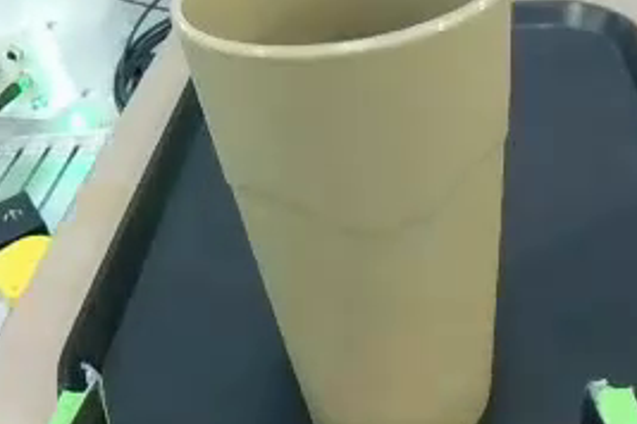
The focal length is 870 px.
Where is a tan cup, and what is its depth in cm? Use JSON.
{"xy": [349, 48], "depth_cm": 18.1}
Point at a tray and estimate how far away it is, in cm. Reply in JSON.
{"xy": [623, 282], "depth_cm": 33.0}
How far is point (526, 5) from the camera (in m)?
0.518
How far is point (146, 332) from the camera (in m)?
0.345
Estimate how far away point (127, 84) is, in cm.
79.3
